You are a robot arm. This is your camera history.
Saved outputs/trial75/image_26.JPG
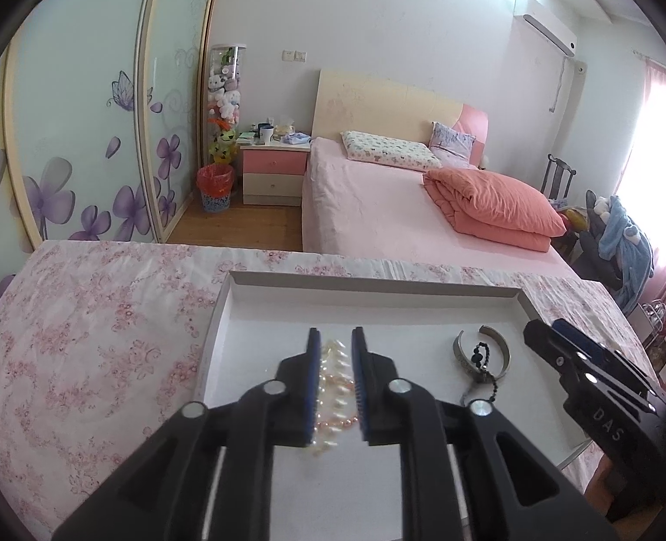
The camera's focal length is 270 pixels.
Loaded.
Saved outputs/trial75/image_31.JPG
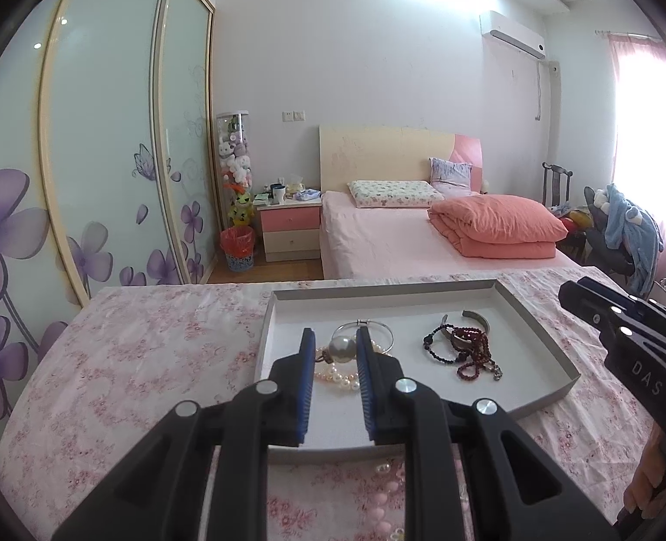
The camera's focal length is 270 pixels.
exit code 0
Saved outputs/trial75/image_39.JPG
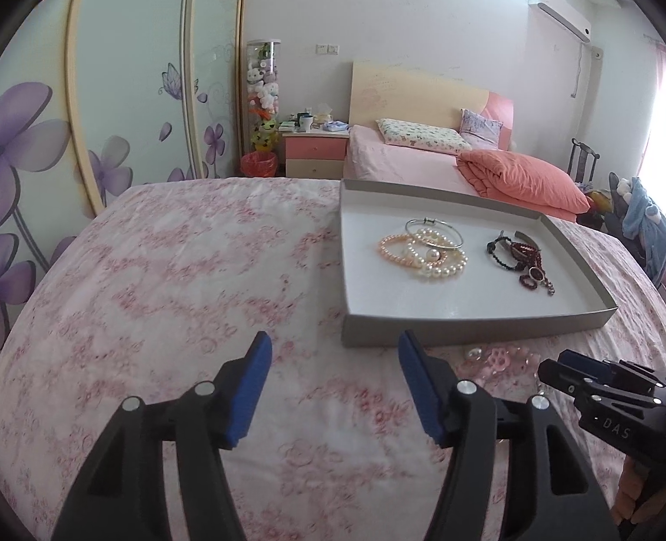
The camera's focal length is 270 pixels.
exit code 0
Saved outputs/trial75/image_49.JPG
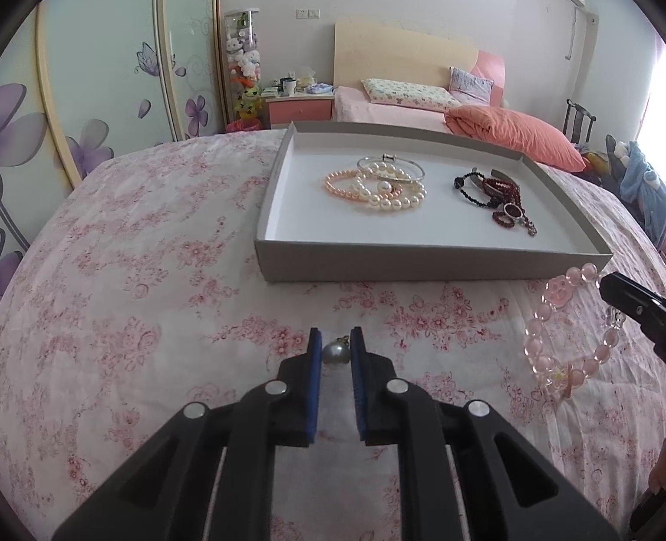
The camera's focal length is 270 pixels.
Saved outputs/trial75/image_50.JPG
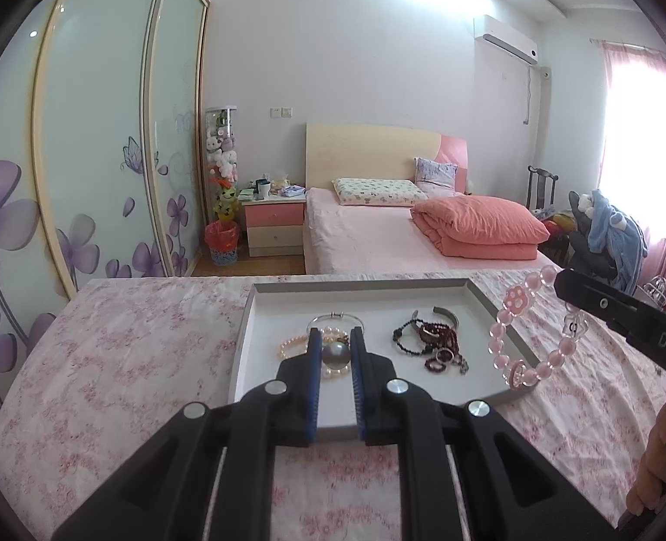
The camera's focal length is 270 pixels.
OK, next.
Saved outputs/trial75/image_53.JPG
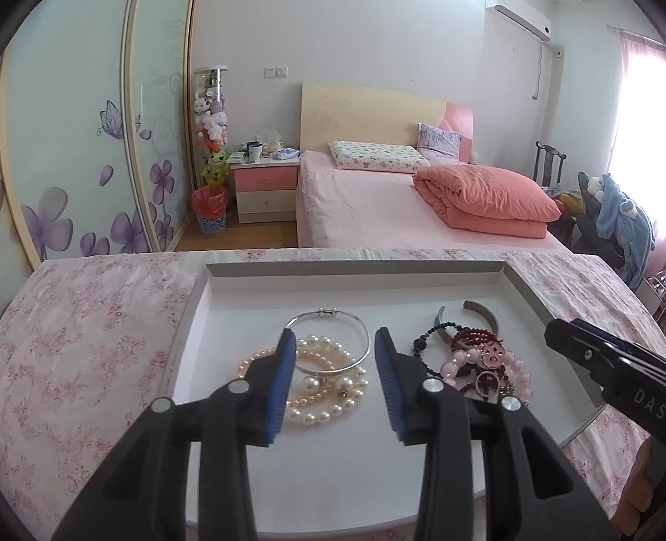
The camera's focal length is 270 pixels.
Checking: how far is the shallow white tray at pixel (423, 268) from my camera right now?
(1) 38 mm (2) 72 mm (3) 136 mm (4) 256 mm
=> (4)
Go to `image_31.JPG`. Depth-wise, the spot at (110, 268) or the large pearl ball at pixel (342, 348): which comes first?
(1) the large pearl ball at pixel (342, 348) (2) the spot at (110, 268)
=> (1)
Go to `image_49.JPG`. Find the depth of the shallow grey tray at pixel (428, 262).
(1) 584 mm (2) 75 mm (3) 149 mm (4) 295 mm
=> (3)
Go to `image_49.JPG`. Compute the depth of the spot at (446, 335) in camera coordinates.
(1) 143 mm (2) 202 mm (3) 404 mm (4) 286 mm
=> (1)
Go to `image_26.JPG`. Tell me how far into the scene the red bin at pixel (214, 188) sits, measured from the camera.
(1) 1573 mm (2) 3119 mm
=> (1)
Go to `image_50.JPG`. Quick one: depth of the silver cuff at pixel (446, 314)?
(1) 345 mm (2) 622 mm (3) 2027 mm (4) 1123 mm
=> (1)
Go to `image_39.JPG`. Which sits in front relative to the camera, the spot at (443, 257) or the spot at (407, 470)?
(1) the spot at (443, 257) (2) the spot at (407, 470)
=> (2)
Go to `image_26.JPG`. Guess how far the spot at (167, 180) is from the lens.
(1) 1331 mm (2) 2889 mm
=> (1)
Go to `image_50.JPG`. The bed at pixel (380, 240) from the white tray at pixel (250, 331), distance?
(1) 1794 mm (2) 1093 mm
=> (2)
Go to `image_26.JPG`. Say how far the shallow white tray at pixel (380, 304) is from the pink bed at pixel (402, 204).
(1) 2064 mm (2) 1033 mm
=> (2)
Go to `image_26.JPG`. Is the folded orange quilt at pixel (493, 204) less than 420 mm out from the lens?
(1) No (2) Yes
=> (1)
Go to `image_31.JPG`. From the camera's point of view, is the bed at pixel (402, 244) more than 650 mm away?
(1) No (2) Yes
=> (2)
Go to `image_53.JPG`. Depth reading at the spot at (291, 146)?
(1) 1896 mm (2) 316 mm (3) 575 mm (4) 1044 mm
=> (1)
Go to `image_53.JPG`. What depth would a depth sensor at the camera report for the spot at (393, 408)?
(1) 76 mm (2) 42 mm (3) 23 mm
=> (1)
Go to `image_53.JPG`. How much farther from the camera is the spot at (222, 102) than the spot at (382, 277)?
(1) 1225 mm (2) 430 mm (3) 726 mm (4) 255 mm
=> (1)
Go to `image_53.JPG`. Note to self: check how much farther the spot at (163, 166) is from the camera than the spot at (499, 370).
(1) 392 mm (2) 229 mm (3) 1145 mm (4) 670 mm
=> (3)
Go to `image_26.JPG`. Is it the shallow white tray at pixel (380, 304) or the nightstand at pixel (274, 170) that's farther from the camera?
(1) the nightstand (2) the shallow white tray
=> (1)
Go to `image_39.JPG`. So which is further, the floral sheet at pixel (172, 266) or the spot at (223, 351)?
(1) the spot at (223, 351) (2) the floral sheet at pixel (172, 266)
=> (2)
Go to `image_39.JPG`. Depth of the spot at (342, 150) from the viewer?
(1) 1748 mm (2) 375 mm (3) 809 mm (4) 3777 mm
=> (1)
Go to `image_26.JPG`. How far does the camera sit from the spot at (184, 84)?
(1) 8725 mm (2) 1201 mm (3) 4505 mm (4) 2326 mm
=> (2)
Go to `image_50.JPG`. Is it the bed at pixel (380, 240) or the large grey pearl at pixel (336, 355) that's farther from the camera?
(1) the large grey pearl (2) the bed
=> (2)
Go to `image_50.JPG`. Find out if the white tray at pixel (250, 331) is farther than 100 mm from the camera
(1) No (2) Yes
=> (2)
